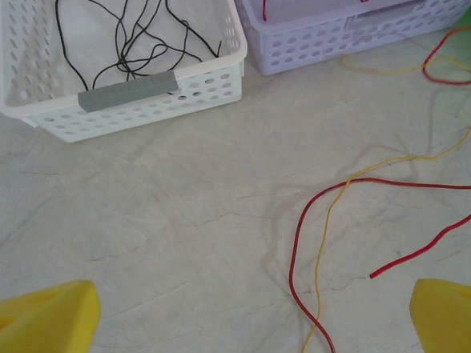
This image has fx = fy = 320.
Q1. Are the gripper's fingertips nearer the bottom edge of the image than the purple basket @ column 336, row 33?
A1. Yes.

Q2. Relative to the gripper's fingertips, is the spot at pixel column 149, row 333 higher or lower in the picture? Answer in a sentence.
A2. In the picture, the spot at pixel column 149, row 333 appears lower than the gripper's fingertips.

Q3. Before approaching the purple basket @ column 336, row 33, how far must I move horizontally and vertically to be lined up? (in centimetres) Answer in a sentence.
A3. The offset is 8.2 centimeters to the right and 6.6 centimeters up.

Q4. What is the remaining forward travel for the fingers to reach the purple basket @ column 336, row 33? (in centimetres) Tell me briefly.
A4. 26.5 centimeters or so.

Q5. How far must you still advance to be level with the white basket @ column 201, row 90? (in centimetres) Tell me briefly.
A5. Looks like 23.3 centimeters.

